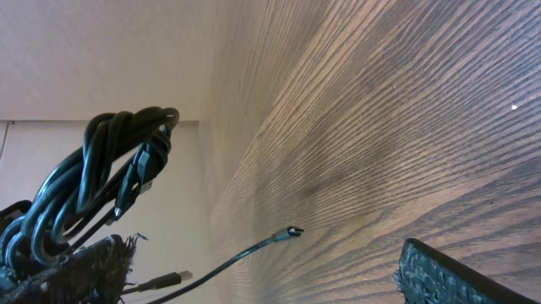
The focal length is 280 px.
Question: Estimate depth: point (414, 158). Answer in cm. Roughly is fine. Number only.
Answer: 16

Question: Estimate depth: point (440, 57). Answer in cm. Roughly is fine. Number only.
Answer: 14

Question: Estimate depth: point (265, 193). Answer in cm. Roughly is fine. Number only.
Answer: 40

Question: Estimate depth: point (168, 173). Answer in cm. Roughly is fine. Number only.
Answer: 103

Question: Estimate depth: point (495, 256). Answer in cm. Roughly is fine. Number only.
Answer: 12

